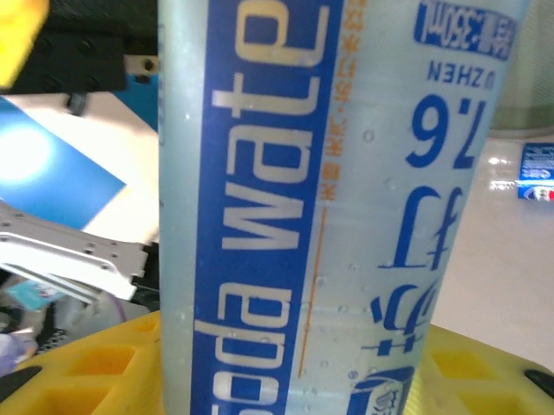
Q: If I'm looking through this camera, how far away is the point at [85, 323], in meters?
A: 0.753 m
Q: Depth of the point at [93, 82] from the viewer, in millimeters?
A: 152 mm
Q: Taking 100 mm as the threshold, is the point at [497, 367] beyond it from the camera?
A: no
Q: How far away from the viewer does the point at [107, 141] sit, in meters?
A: 0.659 m
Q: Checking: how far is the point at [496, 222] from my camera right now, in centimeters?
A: 37.1 cm
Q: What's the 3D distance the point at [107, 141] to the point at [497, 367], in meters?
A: 0.716 m
